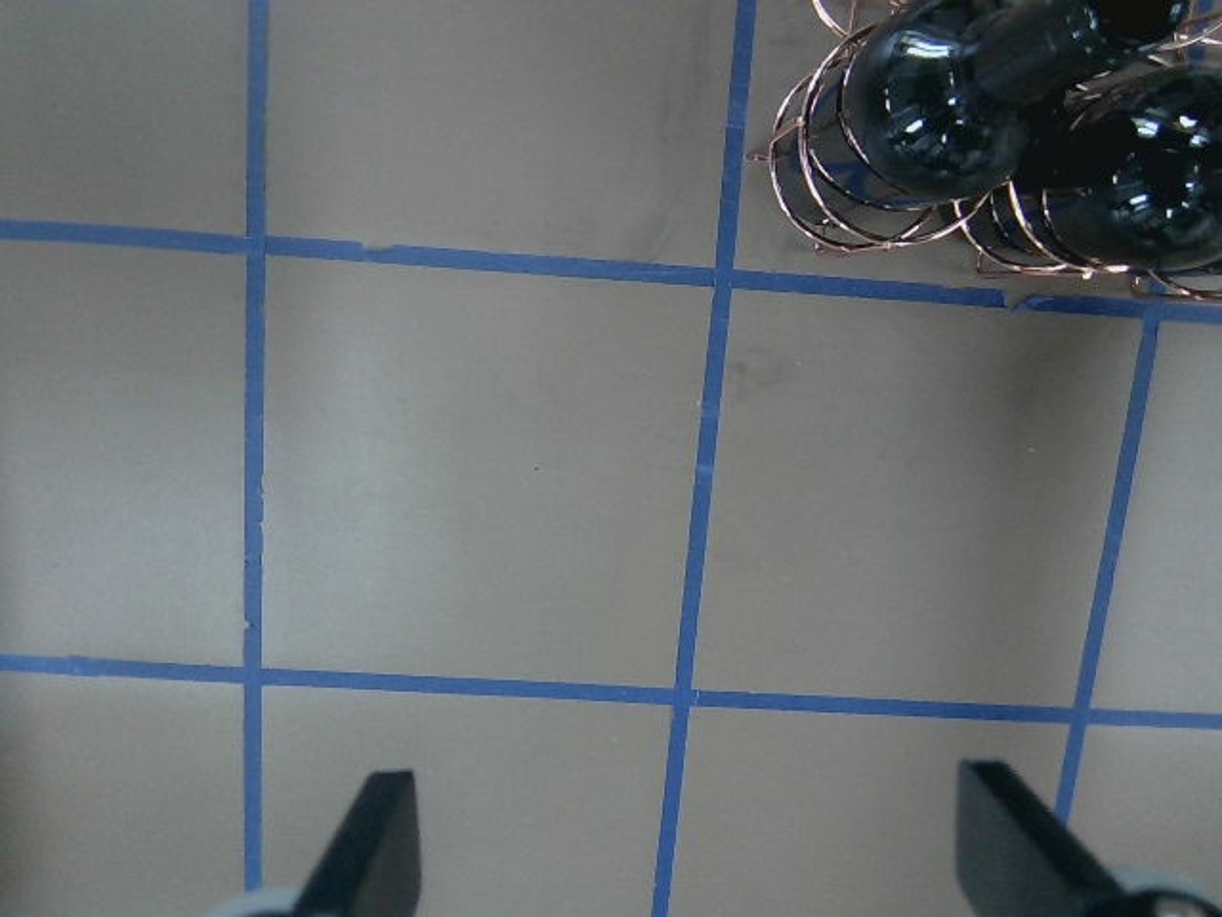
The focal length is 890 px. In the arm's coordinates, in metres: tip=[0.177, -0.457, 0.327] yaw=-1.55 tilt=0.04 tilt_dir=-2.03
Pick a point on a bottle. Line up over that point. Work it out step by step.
Bottle: at (927, 106)
Going straight down, the gripper lands at: (614, 484)
Gap right in the picture ≈ 0.100 m
Gap up in the picture ≈ 0.154 m
Picture right, in the arm's axes = (cos(yaw), sin(yaw)) = (cos(-1.55), sin(-1.55)) = (0.021, -1.000)
Picture up, in the arm's axes = (-sin(yaw), cos(yaw)) = (1.000, 0.021)
Move = gap right × picture right + gap up × picture up = 0.100 × (0.021, -1.000) + 0.154 × (1.000, 0.021) = (0.156, -0.097) m
Goal = tip + move = (0.177, -0.457) + (0.156, -0.097) = (0.333, -0.554) m
Length of the move = √(0.156² + (-0.097)²) = 0.184 m
Already lined up (within 0.02 m)? 0.184 ≥ 0.02, so no
